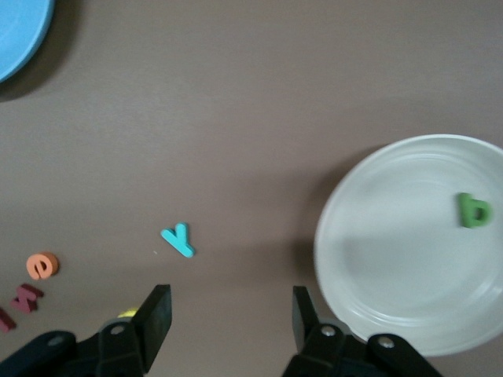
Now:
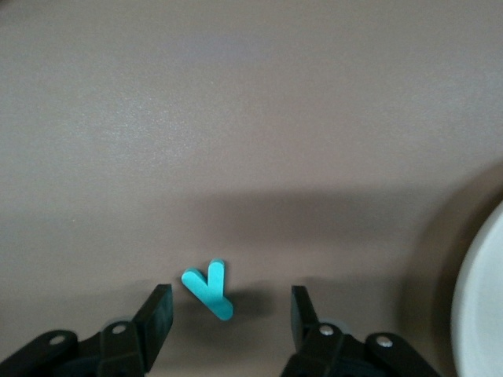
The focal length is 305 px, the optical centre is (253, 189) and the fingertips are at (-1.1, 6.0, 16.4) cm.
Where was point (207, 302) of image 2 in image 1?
[177, 247]
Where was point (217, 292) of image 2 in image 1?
[182, 241]
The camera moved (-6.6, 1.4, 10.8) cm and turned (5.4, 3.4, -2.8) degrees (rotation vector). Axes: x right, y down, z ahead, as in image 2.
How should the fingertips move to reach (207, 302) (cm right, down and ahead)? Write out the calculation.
Match in image 1: (177, 247)
Lens distortion: small
Without the rotation = (177, 247) rotated by (-5.4, -3.4, 2.8) degrees = (152, 274)
Parallax in x = 152 - 207 = -55 px
Pixels from centre = 152 - 253 = -101 px
Depth = (focal length * move right - pixels from centre * move ahead) / parallax = (305 * (-6.6) - (-101) * 10.8) / (-55) = (-2013 - (-1090.8)) / (-55) = -922.2 / (-55) = 16.8 cm
Right of the camera = (x - centre x) * depth / focal length = (207 - 253) * 16.8 / 305 = -2.5 cm
Down from the camera = (y - centre y) * depth / focal length = (302 - 189) * 16.8 / 305 = 6.2 cm
Offset = (right, down, depth) - fingertips = (-2.5, 6.2, 16.8) - (-1.1, 6.0, 16.4) = (-1.4, 0.2, 0.4) cm
Between the fingers? yes
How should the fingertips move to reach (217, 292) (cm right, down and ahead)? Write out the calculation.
Match in image 1: (182, 241)
Lens distortion: small
Without the rotation = (182, 241) rotated by (-5.4, -3.4, 2.8) degrees = (158, 268)
Parallax in x = 158 - 217 = -59 px
Pixels from centre = 158 - 253 = -95 px
Depth = (focal length * move right - pixels from centre * move ahead) / parallax = (305 * (-6.6) - (-95) * 10.8) / (-59) = (-2013 - (-1026)) / (-59) = -987 / (-59) = 16.7 cm
Right of the camera = (x - centre x) * depth / focal length = (217 - 253) * 16.7 / 305 = -2.0 cm
Down from the camera = (y - centre y) * depth / focal length = (292 - 189) * 16.7 / 305 = 5.6 cm
Offset = (right, down, depth) - fingertips = (-2.0, 5.6, 16.7) - (-1.1, 6.0, 16.4) = (-0.9, -0.4, 0.3) cm
Between the fingers? yes
